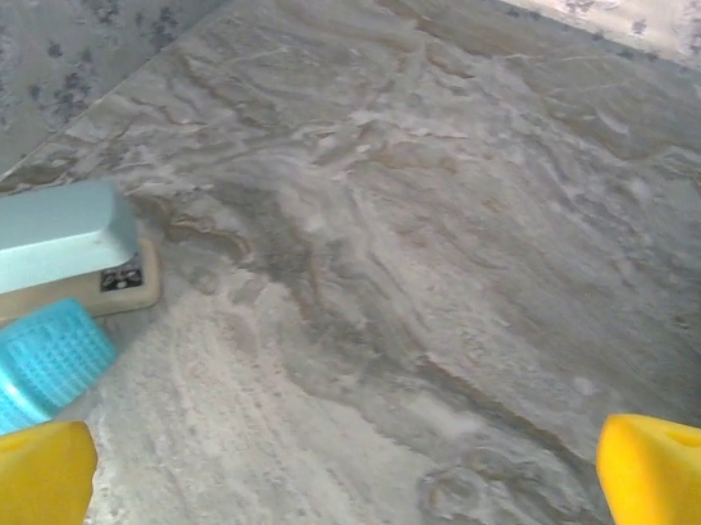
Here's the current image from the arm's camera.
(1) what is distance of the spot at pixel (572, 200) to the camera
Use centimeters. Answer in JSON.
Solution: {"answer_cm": 35.2}
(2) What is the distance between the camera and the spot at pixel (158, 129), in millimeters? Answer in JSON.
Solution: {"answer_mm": 340}
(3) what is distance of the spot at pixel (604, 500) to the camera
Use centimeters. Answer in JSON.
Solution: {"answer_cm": 24.4}
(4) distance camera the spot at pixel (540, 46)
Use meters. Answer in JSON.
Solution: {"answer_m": 0.454}
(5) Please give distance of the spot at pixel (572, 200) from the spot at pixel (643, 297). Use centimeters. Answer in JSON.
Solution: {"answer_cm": 8.0}
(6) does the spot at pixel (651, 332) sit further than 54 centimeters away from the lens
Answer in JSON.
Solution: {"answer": false}
